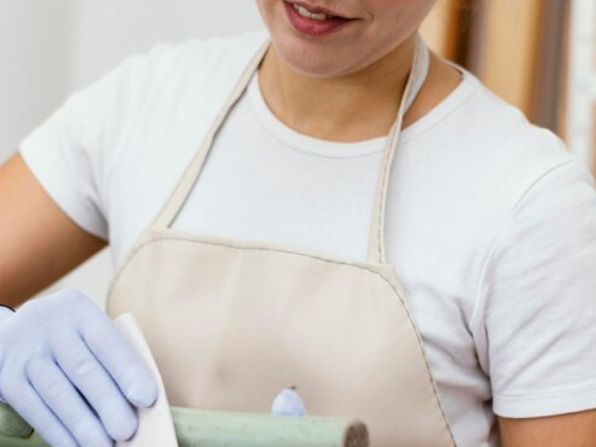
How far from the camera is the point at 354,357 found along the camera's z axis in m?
1.06

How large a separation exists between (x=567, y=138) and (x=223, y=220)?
711 millimetres

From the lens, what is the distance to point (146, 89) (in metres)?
1.23

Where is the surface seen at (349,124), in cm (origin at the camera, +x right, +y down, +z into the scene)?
(5, -9, 114)

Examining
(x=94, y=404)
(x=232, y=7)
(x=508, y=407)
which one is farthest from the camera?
(x=232, y=7)

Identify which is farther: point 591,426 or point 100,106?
point 100,106

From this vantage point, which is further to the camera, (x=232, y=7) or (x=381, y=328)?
(x=232, y=7)

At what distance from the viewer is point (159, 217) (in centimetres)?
116

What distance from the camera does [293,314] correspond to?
1.08 metres

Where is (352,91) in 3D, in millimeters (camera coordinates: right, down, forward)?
(49, -118, 1133)

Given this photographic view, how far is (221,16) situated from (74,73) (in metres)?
0.26

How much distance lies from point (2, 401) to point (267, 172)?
14.3 inches

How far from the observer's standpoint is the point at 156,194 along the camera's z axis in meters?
1.18

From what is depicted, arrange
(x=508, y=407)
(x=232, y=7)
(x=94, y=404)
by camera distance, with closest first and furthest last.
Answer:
(x=94, y=404) → (x=508, y=407) → (x=232, y=7)

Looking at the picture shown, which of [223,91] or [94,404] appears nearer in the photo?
[94,404]

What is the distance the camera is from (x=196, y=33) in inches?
81.4

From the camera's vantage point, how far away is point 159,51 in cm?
126

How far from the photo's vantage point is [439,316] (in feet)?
3.48

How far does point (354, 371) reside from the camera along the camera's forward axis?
105 cm

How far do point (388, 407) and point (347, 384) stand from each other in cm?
4

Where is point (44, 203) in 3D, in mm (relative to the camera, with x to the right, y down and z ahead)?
(-242, -19, 1212)

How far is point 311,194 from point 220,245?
0.09 metres

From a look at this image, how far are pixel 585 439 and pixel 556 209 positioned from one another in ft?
0.61
